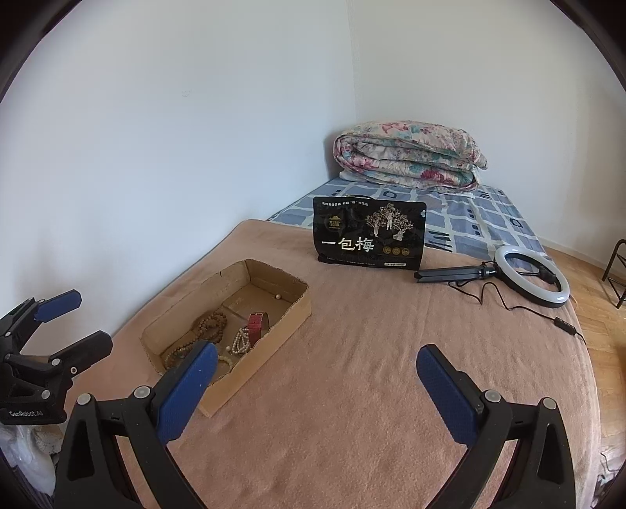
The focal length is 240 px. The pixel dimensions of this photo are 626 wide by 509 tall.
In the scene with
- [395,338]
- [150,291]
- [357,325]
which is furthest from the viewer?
[150,291]

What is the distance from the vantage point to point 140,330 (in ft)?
1.28

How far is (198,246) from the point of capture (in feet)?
1.94

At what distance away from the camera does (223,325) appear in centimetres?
39.4

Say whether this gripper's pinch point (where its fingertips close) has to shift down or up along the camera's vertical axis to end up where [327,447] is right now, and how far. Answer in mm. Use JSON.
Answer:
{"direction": "down", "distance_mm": 171}

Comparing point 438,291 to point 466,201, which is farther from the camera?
point 466,201

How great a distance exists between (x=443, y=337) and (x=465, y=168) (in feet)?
2.94

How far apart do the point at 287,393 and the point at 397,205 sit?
15.03 inches

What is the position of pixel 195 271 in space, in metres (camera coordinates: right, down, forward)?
(-0.296, -0.002, 0.547)

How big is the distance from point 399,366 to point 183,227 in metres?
0.56

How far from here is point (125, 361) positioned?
0.33m

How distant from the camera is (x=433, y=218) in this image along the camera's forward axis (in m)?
0.75

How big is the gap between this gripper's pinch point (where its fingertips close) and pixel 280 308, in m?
0.30

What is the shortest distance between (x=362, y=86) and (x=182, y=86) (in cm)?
127.6

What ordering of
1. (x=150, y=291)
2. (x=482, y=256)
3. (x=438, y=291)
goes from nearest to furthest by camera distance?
(x=438, y=291) → (x=150, y=291) → (x=482, y=256)

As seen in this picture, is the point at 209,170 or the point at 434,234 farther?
the point at 434,234

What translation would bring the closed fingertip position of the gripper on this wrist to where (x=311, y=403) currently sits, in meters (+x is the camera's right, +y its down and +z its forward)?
(-0.006, 0.134, 0.153)

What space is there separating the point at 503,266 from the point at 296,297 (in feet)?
1.59

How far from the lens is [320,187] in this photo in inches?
42.76

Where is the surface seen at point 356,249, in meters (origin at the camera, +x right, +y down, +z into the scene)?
(0.089, -0.048, 0.508)

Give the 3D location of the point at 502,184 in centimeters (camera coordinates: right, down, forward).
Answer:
(121.2, -56.9, 113.4)

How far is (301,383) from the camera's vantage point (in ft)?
1.01

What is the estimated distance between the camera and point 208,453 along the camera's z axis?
0.22 meters

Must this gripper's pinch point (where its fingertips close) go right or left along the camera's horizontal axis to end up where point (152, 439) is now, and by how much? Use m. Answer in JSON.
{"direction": "left", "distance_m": 0.047}

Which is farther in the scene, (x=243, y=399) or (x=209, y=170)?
(x=209, y=170)

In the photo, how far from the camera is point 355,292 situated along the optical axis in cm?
45.8

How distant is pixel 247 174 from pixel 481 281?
71.2 cm
